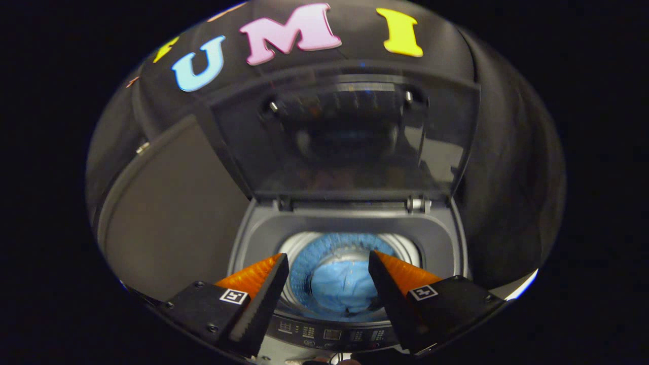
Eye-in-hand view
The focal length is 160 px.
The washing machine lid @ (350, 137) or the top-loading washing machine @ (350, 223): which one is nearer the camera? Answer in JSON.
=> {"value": "washing machine lid"}
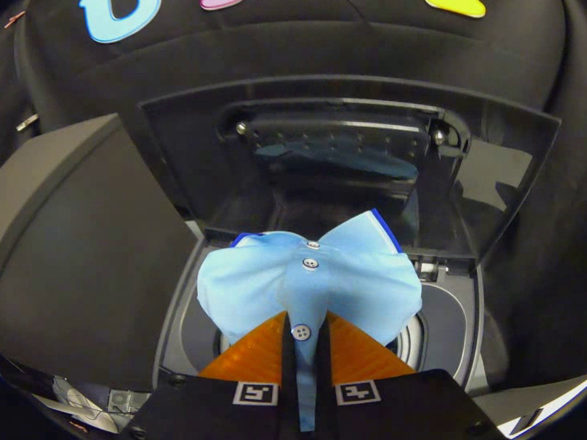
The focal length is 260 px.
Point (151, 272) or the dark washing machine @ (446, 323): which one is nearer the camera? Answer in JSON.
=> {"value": "dark washing machine @ (446, 323)"}
